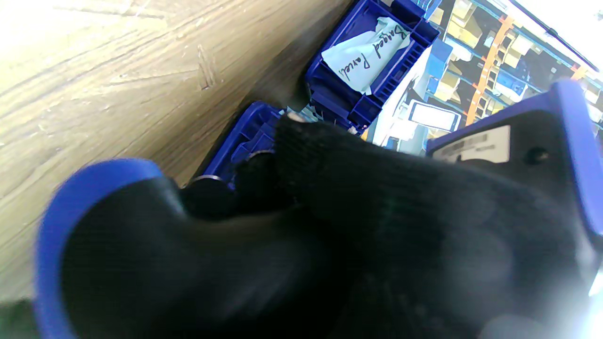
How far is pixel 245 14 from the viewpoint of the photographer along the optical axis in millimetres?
208

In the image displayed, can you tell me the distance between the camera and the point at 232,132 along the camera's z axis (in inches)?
12.02

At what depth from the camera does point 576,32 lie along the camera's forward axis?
923 mm

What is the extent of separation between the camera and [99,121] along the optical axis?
0.155 metres

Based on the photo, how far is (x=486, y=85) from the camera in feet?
2.736

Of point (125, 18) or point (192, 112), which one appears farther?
point (192, 112)

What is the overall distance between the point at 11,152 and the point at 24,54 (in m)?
0.051

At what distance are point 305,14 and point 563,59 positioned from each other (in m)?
1.161

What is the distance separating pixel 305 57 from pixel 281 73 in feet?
0.216

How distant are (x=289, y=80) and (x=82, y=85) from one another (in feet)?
0.996

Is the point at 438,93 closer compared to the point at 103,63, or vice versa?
the point at 103,63

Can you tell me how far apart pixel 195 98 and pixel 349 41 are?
0.289 meters

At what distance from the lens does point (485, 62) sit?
34.58 inches

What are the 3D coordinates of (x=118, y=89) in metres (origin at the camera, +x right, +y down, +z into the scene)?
(-0.112, -0.046, 0.152)

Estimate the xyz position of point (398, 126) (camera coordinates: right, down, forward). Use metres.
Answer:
(0.256, -0.110, 0.713)

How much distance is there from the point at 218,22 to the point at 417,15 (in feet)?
1.140

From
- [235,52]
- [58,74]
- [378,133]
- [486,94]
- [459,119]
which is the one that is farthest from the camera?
[486,94]

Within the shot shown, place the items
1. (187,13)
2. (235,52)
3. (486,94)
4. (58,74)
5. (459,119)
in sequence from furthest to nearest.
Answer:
1. (486,94)
2. (459,119)
3. (235,52)
4. (187,13)
5. (58,74)

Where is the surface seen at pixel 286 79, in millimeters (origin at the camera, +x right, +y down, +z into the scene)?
(-29, -131, 390)

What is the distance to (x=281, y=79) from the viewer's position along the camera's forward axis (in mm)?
374

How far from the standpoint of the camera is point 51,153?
14.1 cm

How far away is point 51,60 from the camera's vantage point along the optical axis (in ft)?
0.370

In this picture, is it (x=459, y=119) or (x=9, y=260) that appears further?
(x=459, y=119)
